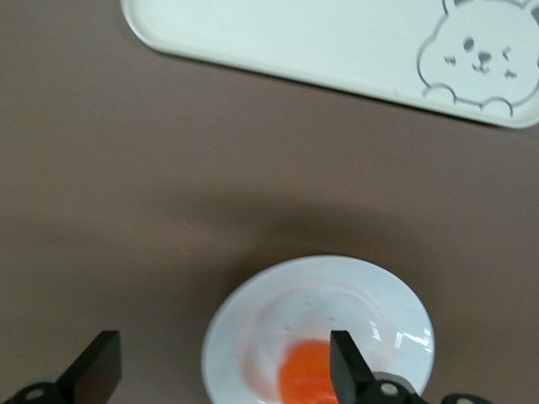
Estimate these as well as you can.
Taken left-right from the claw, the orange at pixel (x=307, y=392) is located 6cm right.
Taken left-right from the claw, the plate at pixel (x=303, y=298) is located 6cm right.
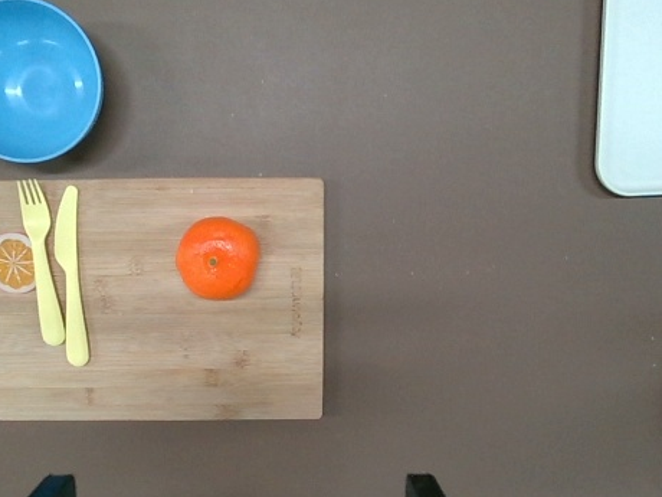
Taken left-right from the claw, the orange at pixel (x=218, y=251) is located 4cm left.
